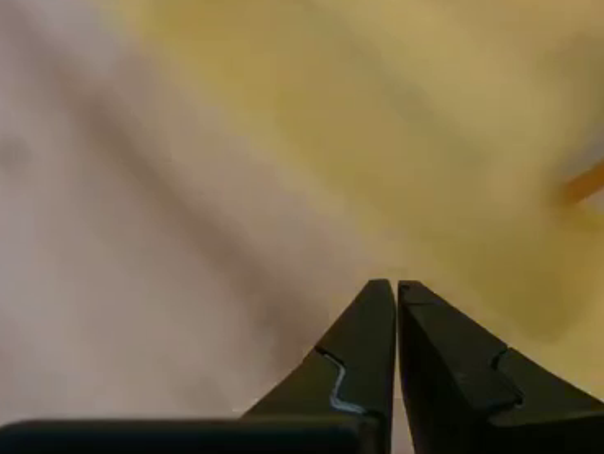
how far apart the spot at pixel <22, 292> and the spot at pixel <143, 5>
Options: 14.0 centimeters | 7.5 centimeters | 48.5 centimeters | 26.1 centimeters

14.0 centimeters

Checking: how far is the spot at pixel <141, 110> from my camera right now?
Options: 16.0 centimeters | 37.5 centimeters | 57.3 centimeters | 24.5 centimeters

24.5 centimeters

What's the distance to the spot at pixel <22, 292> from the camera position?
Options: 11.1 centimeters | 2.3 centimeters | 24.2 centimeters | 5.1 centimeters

24.2 centimeters

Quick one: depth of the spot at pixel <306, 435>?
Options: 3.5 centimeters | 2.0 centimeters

3.5 centimeters

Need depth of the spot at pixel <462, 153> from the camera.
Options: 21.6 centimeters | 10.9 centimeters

21.6 centimeters

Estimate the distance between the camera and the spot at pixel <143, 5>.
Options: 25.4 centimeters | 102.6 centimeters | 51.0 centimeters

25.4 centimeters

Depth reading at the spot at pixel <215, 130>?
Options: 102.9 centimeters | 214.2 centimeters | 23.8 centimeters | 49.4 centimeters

23.8 centimeters

